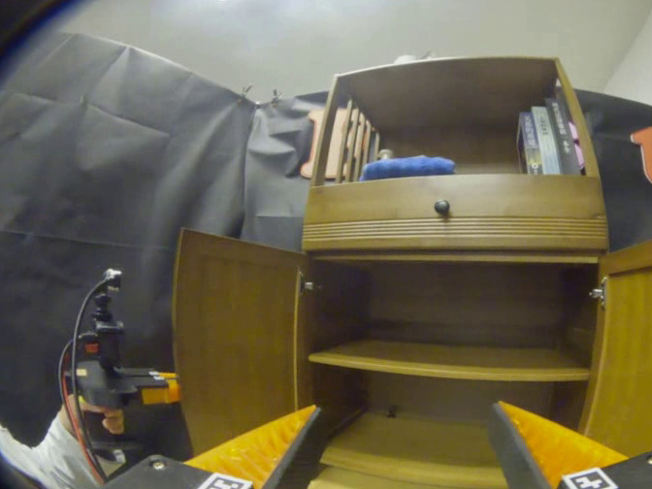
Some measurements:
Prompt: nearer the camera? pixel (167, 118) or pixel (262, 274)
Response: Pixel (262, 274).

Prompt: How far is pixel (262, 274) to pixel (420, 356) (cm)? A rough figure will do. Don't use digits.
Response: Thirty-seven centimetres.

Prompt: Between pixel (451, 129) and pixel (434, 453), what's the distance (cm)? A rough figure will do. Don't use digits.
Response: One hundred nine centimetres.

